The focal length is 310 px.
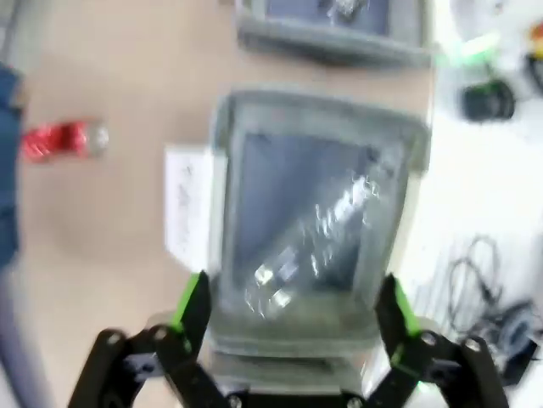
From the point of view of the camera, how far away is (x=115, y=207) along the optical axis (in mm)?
283

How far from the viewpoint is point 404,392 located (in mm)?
74

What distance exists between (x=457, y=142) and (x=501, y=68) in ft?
0.585

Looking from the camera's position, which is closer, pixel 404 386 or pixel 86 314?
pixel 404 386

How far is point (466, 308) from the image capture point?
0.444m

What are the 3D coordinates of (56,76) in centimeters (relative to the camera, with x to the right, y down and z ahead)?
(-24.8, -16.1, 25.3)

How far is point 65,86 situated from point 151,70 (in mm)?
106

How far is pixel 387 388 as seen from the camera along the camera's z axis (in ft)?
0.246

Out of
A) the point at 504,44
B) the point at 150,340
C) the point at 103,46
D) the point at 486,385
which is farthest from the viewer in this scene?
the point at 504,44

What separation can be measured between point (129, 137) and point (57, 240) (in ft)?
0.490

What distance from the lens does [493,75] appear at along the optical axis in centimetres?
37.9

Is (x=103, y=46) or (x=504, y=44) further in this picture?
(x=504, y=44)

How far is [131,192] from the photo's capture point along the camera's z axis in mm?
281

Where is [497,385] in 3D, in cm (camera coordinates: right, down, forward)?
(6.9, 5.2, 6.8)

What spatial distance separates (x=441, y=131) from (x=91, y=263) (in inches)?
19.59

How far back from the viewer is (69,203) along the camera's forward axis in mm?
281

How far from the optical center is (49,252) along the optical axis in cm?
28.8

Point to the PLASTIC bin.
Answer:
(322, 102)
